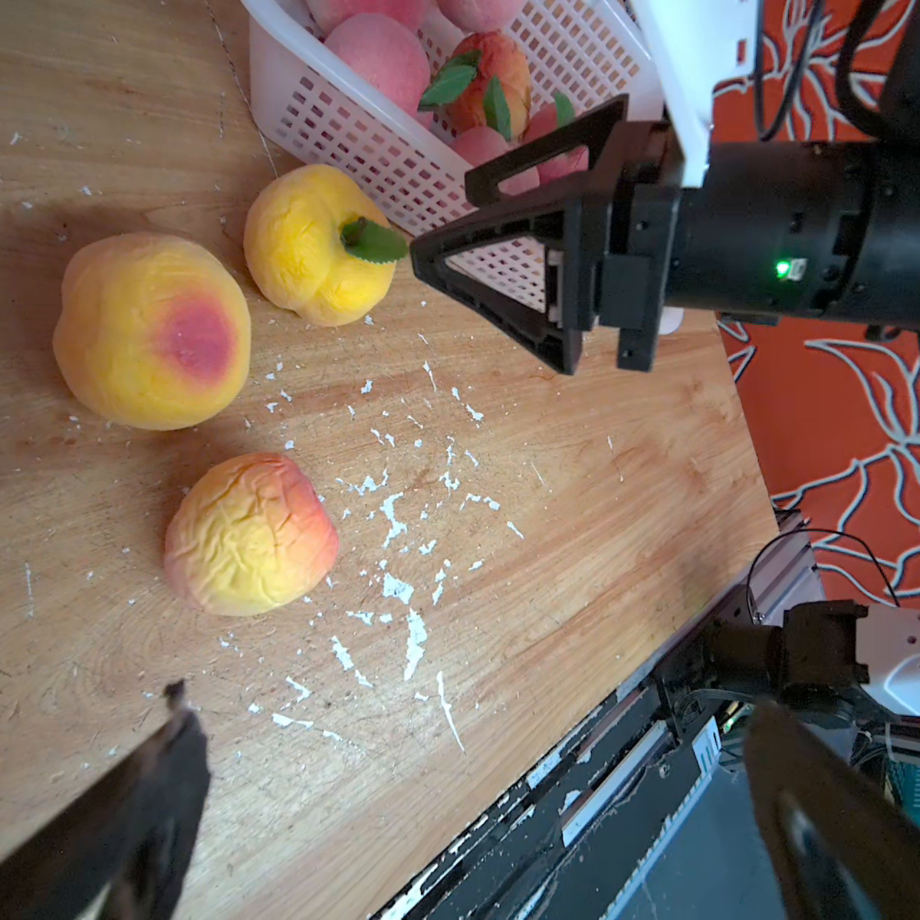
Question: Find which of the leaf at pixel <372, 241> and the basket at pixel <331, 119> is closer to the robot's fingertips.
Answer: the leaf

Question: The peach at pixel <249, 534>, left or right of the fingertips, and how much? A rough figure will do.
Answer: left: 9 centimeters

Question: What depth does the camera see the peach at pixel <249, 534> at? A rough figure will do.
Answer: 21 centimeters

